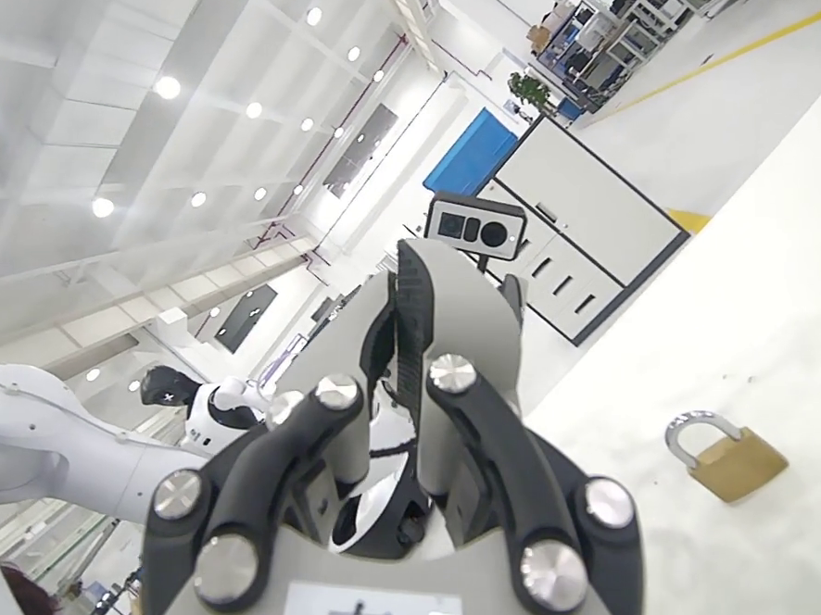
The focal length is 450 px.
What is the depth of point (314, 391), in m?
0.087
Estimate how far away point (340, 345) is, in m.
0.105
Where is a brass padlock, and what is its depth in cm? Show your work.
Position in the image: (730, 455)
Endpoints: (699, 482), (741, 427)
Size in pixels = √((741 - 699)² + (482 - 427)²) = 69 px
Physical size ≈ 4.2 cm
Distance from the camera = focal length · physical size / size in pixels = 450 · 4.2 / 69 = 27.4 cm
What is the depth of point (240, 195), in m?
5.619
